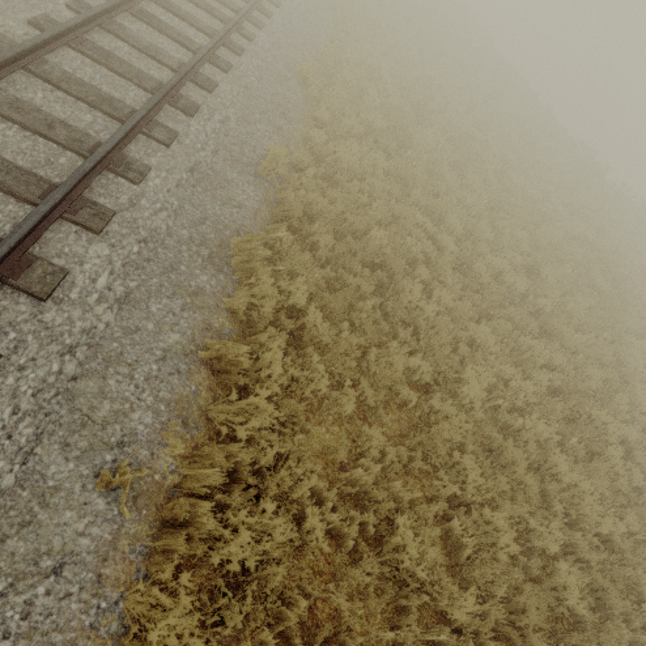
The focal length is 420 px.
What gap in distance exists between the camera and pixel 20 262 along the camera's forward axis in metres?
3.77

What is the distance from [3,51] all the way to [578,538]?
33.2 ft

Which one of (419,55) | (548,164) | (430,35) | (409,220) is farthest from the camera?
(430,35)

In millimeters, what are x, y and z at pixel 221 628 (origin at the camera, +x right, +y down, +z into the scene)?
(-911, 2736, 3532)

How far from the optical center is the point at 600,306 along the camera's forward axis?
12.4 metres

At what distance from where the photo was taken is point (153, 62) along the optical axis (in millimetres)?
7163

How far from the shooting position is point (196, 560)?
12.1ft

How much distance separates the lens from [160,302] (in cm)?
456

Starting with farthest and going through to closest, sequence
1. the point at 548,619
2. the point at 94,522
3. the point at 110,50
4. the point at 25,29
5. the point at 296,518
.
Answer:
the point at 110,50 → the point at 25,29 → the point at 548,619 → the point at 296,518 → the point at 94,522

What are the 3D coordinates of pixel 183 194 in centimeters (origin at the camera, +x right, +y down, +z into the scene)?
(-193, -175, 575)

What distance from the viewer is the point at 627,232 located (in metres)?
19.2

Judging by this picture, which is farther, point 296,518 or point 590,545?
point 590,545

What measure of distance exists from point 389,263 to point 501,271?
4558mm

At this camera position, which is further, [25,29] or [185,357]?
[25,29]

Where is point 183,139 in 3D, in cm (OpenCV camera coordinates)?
(-210, -273, 631)

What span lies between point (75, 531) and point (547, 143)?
25.5 metres

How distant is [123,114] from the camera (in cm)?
584

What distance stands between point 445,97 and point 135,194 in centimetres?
1502

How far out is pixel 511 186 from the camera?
561 inches

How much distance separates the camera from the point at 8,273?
11.9ft

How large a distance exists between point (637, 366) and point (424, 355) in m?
7.35

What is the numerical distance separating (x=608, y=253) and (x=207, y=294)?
612 inches

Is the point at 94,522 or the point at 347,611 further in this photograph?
the point at 347,611
